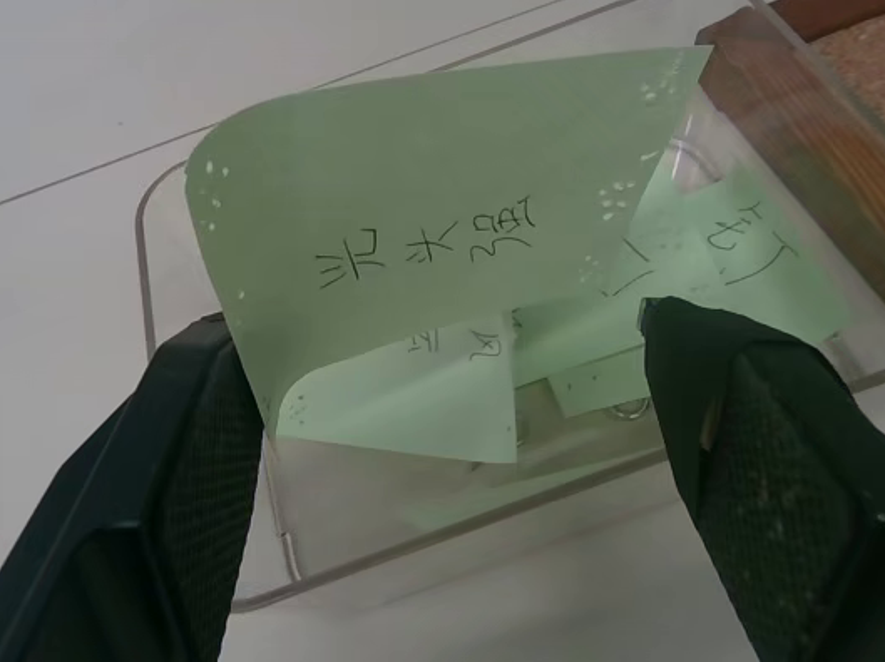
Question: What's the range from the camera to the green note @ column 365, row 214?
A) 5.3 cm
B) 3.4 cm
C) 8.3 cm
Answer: C)

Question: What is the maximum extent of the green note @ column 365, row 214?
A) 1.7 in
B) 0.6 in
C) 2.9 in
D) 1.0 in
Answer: C)

